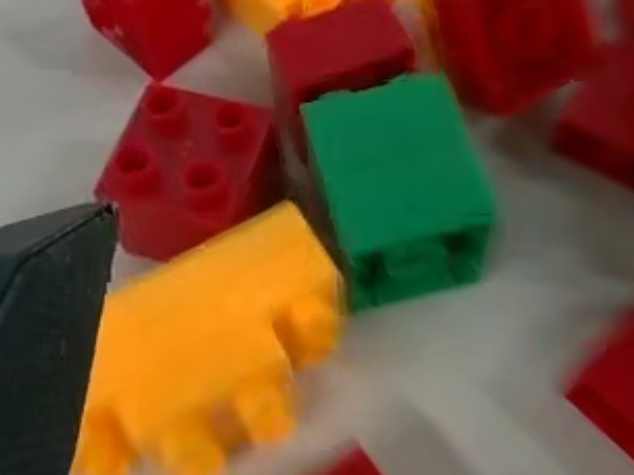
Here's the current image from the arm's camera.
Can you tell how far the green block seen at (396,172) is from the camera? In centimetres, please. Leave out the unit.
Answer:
17.2
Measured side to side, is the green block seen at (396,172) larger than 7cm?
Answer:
No.
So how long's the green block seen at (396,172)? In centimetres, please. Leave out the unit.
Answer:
4.6
